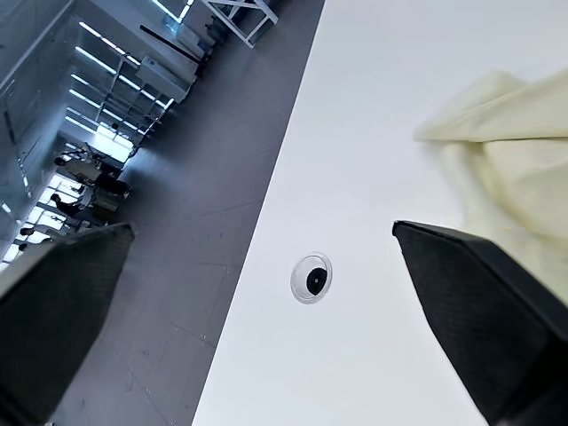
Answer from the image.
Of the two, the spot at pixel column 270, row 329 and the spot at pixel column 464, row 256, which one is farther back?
the spot at pixel column 270, row 329
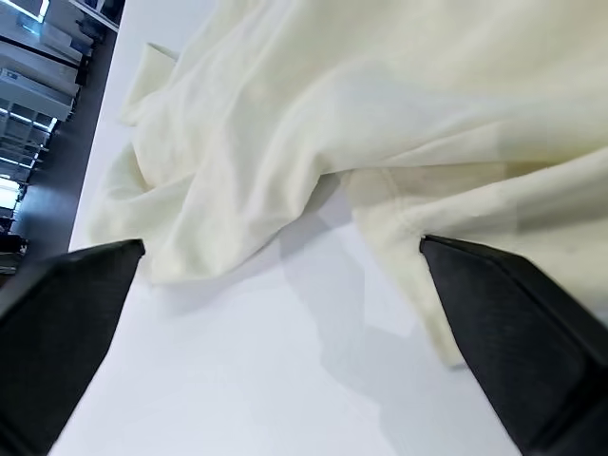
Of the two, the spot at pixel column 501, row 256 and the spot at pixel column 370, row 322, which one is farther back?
the spot at pixel column 370, row 322
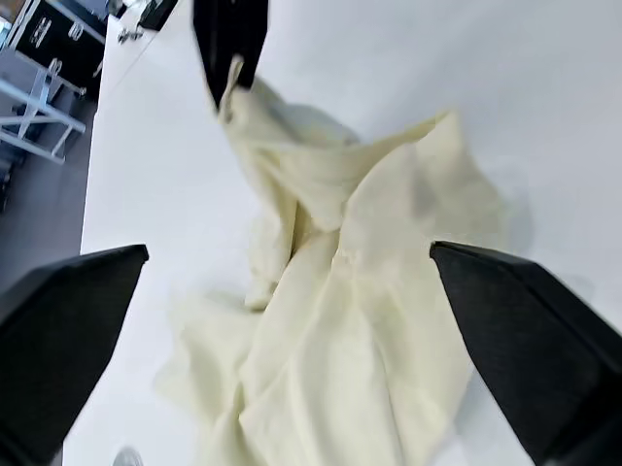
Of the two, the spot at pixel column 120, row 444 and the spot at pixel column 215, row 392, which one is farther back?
the spot at pixel column 120, row 444
